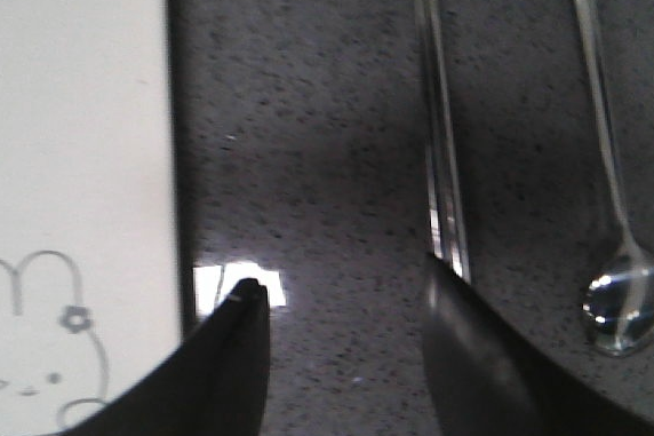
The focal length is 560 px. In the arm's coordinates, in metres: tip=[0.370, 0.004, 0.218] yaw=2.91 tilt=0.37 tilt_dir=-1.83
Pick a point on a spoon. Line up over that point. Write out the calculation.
Spoon: at (628, 301)
Going straight down, the gripper lands at: (347, 245)
Offset right in the image: about 0.111 m
Offset up in the image: about -0.025 m
Image right, in the arm's axes = (cos(yaw), sin(yaw)) = (cos(2.91), sin(2.91)) = (-0.973, 0.230)
Image up, in the arm's axes = (-sin(yaw), cos(yaw)) = (-0.230, -0.973)
Move = offset right * image right + offset up * image up = 0.111 * (-0.973, 0.230) + (-0.025) * (-0.230, -0.973) = (-0.102, 0.050) m
New position = tip + move = (0.370, 0.004) + (-0.102, 0.050) = (0.268, 0.054) m
Distance to move = sqrt((-0.102)^2 + 0.050^2) = 0.114 m
Lined up before moving (within 0.02 m)? 0.114 >= 0.02, so no
